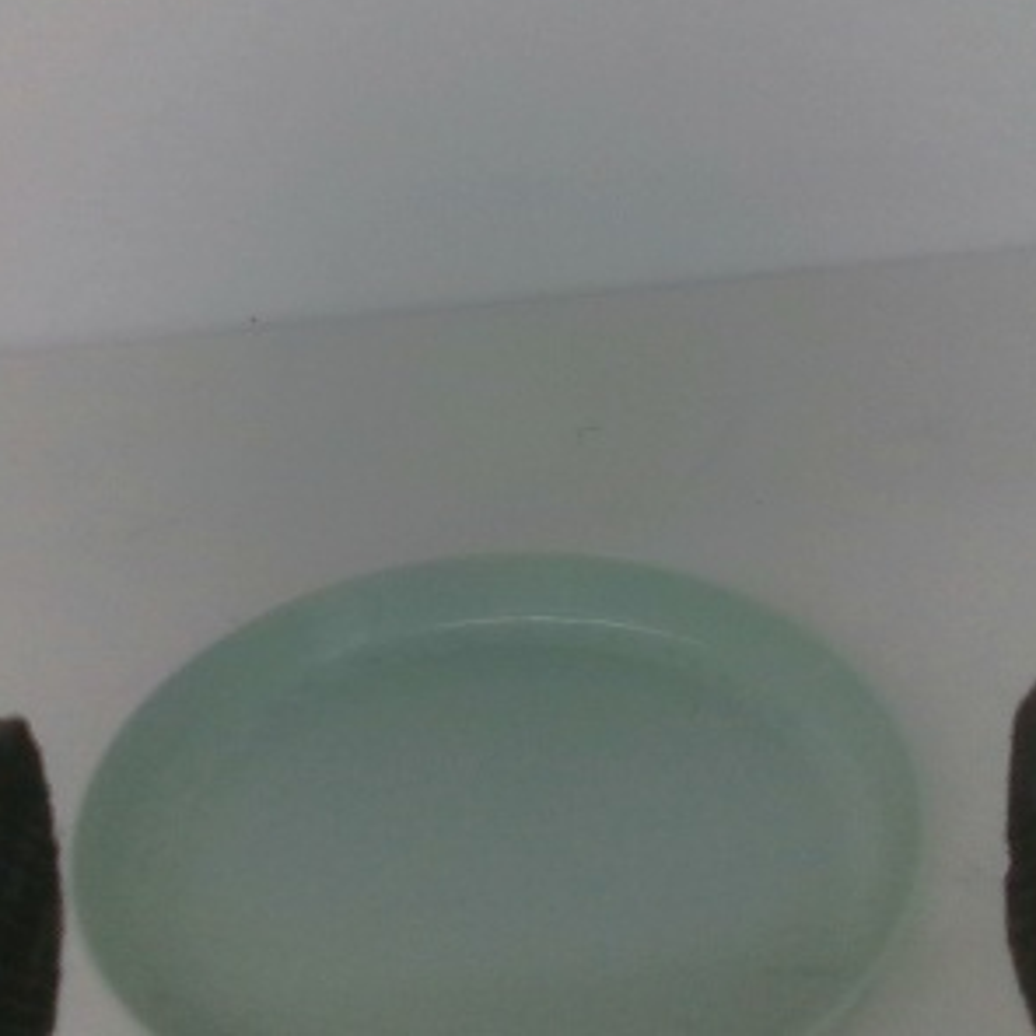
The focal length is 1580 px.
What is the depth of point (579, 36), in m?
0.615
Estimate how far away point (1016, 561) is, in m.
0.460
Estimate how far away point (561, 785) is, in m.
0.380
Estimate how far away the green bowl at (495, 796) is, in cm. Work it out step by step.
Physical size ≈ 18.5 cm
Edge pixels: (89, 796), (915, 796)
Size in the image = 915 - 89 = 826 px
Distance = focal length * physical size / size in the image = 1580 * 18.5 / 826 = 35.4 cm
